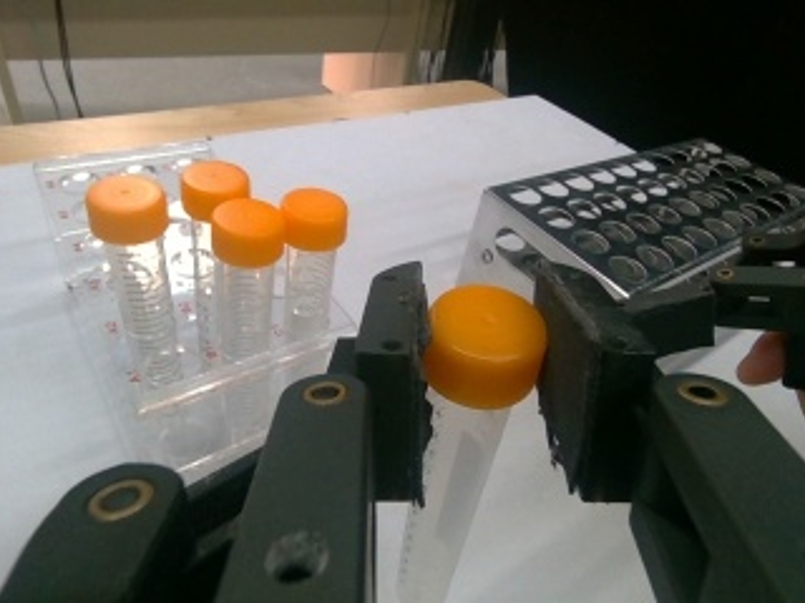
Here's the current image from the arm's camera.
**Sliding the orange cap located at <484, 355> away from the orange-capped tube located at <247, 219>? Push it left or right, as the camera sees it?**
right

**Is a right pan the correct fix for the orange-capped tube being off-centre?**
no

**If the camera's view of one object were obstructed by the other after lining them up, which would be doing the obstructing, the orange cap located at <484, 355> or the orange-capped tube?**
the orange cap

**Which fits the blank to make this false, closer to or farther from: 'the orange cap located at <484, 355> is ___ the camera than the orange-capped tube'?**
farther from

